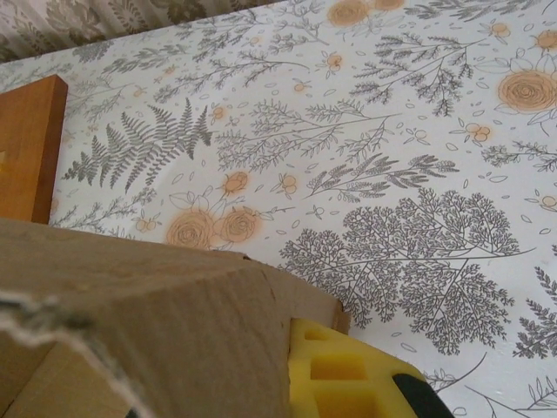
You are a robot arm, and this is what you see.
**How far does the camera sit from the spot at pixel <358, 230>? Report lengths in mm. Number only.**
239

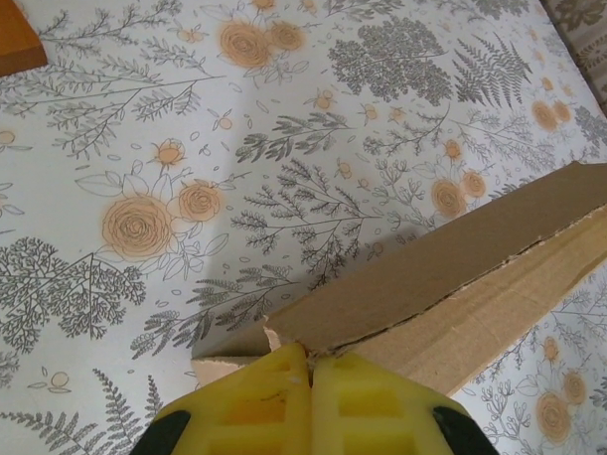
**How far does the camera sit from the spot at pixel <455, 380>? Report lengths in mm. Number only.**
118

